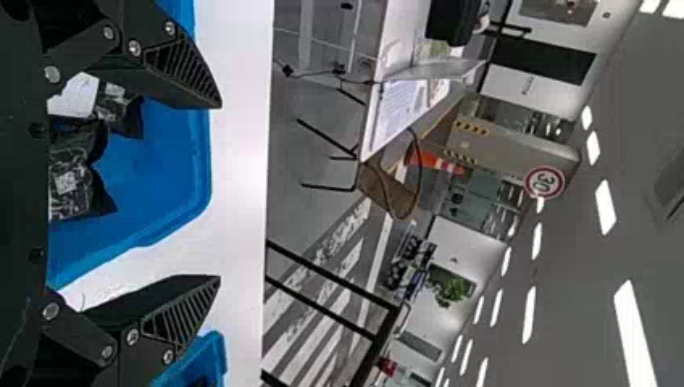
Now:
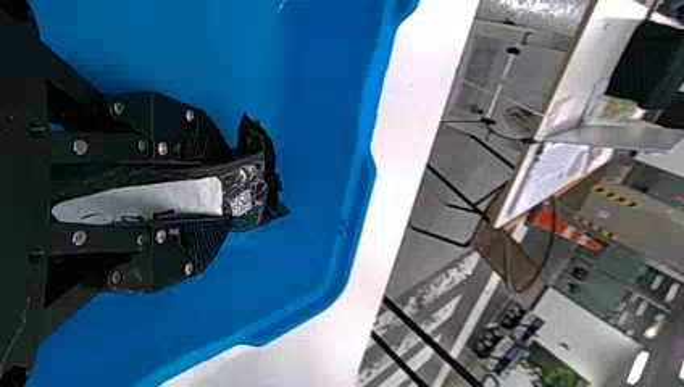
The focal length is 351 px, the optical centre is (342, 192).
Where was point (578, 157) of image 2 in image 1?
[419, 92]
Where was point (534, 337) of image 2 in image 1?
[431, 260]
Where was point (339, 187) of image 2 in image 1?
[183, 116]
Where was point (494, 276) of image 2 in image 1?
[387, 215]
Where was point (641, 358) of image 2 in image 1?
[507, 253]
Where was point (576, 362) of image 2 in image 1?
[465, 270]
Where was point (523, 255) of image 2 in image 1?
[399, 186]
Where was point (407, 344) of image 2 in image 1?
[324, 294]
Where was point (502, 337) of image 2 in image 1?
[406, 268]
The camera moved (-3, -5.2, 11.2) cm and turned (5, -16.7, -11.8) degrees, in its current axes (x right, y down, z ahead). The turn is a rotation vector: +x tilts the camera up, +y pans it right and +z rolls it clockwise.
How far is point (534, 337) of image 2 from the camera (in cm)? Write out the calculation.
Match in image 1: (431, 260)
Lens distortion: small
Without the rotation = (431, 260) rotated by (-5, 16.7, 11.8) degrees = (533, 334)
Shift in y = 334 - 337 = -3 px, too small to triangulate
Depth: about 829.5 cm
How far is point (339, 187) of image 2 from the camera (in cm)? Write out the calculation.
Match in image 1: (183, 116)
Lens distortion: small
Without the rotation = (183, 116) rotated by (-5, 16.7, 11.8) degrees = (309, 134)
Shift in y = 134 - 187 = -53 px
Pixels from centre = 134 - 192 = -58 px
Depth = (focal length * move down - pixels from centre * move ahead) / shift = (351 * (-5.2) - (-58) * 11.2) / (-53) = (-1825.2 - (-649.6)) / (-53) = -1175.6 / (-53) = 22.2 cm
